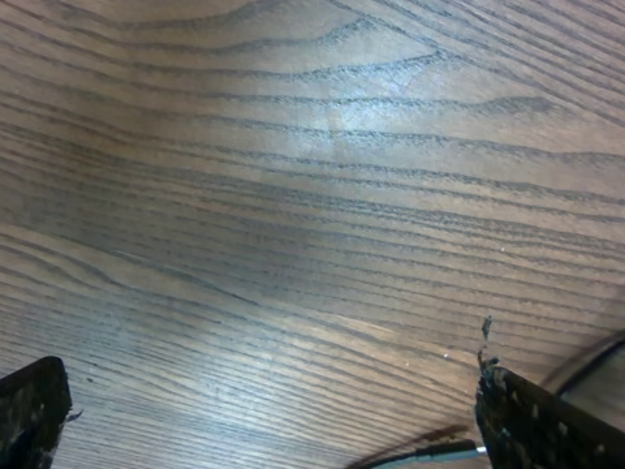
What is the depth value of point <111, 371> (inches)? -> 7.5 inches
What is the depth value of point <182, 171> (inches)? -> 6.6 inches
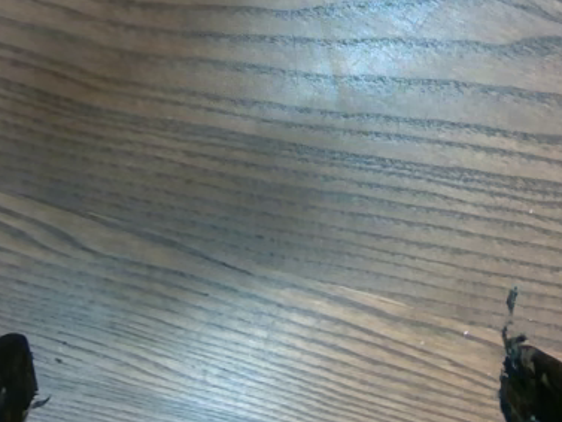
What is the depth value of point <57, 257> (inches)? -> 7.2 inches
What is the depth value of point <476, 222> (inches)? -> 7.7 inches
